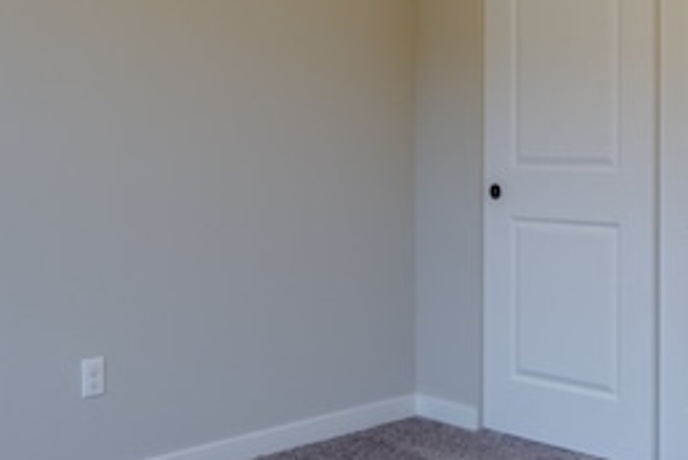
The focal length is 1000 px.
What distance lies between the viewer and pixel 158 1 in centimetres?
326

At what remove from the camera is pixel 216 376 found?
3481 millimetres

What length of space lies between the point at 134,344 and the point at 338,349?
2.78 ft

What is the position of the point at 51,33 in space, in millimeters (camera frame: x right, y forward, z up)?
(-850, 3049, 583)

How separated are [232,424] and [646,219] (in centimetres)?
158

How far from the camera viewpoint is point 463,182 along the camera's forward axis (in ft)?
12.7

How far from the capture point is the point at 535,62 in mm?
3576

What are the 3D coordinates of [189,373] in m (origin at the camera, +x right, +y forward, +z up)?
(-0.50, 3.42, -0.47)

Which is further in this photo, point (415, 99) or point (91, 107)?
point (415, 99)

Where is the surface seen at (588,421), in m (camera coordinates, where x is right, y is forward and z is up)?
(0.87, 3.48, -0.68)

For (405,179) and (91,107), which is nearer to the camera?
(91,107)

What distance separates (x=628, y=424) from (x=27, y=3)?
232 centimetres

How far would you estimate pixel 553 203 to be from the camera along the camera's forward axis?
140 inches

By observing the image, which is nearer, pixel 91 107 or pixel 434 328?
pixel 91 107

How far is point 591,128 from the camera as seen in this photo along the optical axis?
341 centimetres

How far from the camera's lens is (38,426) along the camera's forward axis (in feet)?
10.2

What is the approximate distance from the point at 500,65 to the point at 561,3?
1.13 feet

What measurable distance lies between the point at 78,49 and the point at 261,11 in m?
0.70

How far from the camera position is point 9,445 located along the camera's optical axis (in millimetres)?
3041

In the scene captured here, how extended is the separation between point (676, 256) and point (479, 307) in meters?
0.89

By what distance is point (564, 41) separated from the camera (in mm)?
3473
